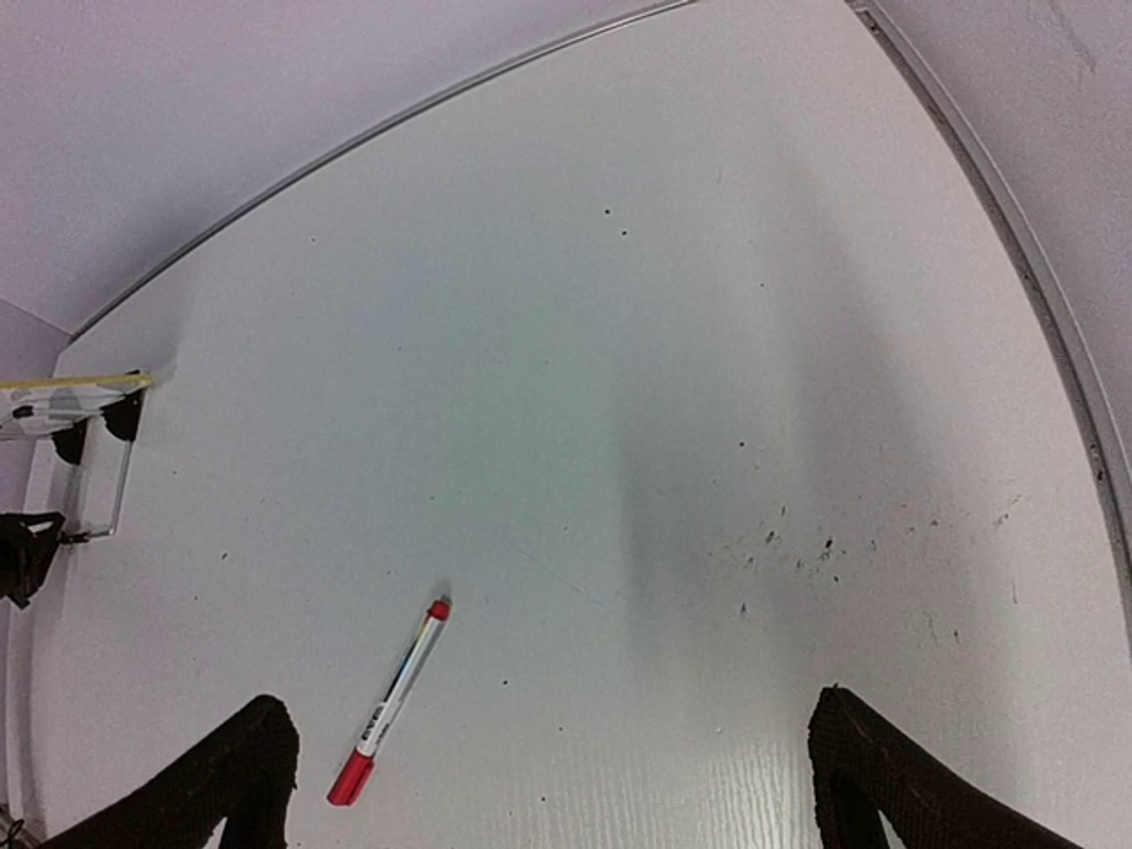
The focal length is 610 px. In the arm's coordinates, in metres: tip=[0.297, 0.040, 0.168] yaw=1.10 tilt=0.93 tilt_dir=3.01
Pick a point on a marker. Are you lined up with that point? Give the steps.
Marker: at (351, 779)
Spot straight below the gripper: (723, 685)
Offset right in the picture ≈ -0.204 m
Offset up in the picture ≈ -0.059 m
Picture right, in the arm's axes = (cos(yaw), sin(yaw)) = (cos(1.10), sin(1.10)) = (0.454, 0.891)
Picture up, in the arm's axes = (-sin(yaw), cos(yaw)) = (-0.891, 0.454)
Move = offset right × picture right + offset up × picture up = -0.204 × (0.454, 0.891) + (-0.059) × (-0.891, 0.454) = (-0.040, -0.209) m
New position = tip + move = (0.297, 0.040) + (-0.040, -0.209) = (0.257, -0.169) m
Distance to move = √((-0.040)² + (-0.209)²) = 0.213 m
Lined up (within 0.02 m)? 0.213 ≥ 0.02, so no
